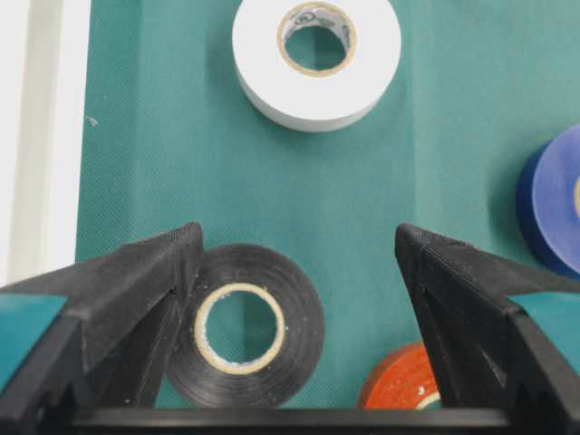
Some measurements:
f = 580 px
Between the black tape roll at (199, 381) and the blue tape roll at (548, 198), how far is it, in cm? Around 16.9 cm.
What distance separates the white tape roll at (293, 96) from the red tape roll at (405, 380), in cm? approx 12.9 cm
